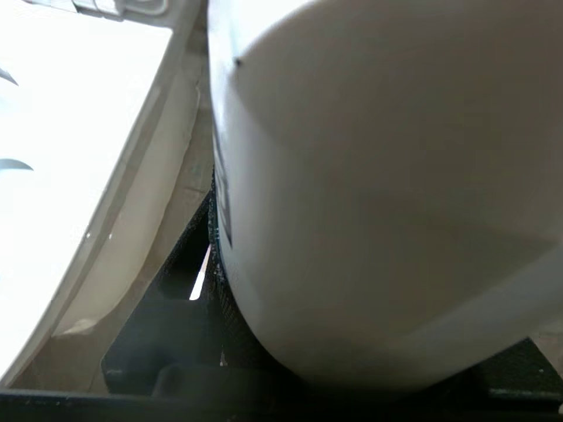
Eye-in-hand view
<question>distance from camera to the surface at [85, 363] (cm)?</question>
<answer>64.5 cm</answer>
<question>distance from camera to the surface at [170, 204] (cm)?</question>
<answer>76.4 cm</answer>
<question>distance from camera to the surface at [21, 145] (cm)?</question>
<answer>47.0 cm</answer>
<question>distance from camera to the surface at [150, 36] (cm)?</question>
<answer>35.4 cm</answer>
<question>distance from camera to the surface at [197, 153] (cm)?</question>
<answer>81.9 cm</answer>
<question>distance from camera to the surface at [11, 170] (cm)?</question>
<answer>50.4 cm</answer>
